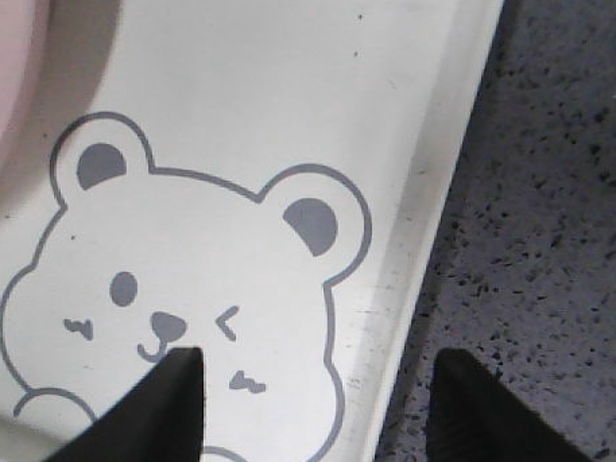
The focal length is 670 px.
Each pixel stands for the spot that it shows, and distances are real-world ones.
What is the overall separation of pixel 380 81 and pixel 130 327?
0.10 metres

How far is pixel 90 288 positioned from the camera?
8.16 inches

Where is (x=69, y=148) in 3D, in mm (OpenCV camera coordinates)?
(-73, -25, 208)

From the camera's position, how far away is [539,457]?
0.268ft

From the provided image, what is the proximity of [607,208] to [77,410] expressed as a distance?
164mm

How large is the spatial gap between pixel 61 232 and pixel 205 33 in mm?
76

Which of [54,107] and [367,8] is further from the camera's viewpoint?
[54,107]

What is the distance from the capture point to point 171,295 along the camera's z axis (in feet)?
0.66

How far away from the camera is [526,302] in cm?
17.7

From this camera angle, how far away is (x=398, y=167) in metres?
0.18

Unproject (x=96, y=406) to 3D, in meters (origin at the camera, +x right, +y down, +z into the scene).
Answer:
(-0.065, 0.054, 0.207)

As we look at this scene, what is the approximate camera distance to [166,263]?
0.661ft

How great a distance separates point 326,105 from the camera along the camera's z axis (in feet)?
0.62

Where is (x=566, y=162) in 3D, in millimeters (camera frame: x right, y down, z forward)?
(68, -18, 175)

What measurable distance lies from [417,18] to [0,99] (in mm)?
128

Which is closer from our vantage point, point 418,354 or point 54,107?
point 418,354

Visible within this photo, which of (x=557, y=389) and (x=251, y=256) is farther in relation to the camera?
(x=251, y=256)

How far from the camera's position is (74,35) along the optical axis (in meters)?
0.21

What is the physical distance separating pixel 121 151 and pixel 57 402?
8.1 centimetres

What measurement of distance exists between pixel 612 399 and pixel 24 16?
199 mm

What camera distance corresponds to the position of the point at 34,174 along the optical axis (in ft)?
0.69
